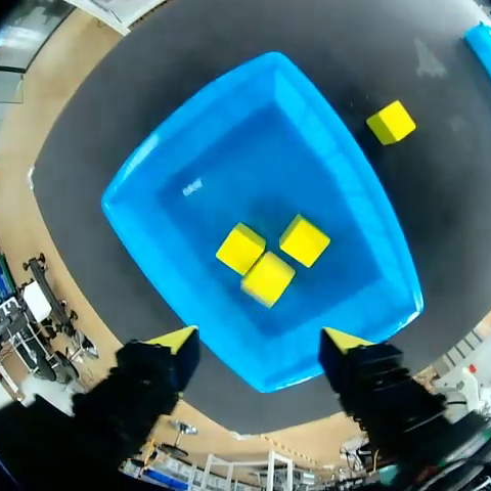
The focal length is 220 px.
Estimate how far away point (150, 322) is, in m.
0.25
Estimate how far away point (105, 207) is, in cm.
13.2
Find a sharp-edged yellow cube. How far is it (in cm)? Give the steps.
Pixel: (270, 276)
Endpoints: (254, 297), (282, 260)
Size in the image = √((282 - 254)² + (297 - 260)²) = 46 px
True size ≈ 3.9 cm
Distance = focal length · true size / size in the image = 220 · 3.9 / 46 = 18.7 cm
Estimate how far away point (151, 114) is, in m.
0.17
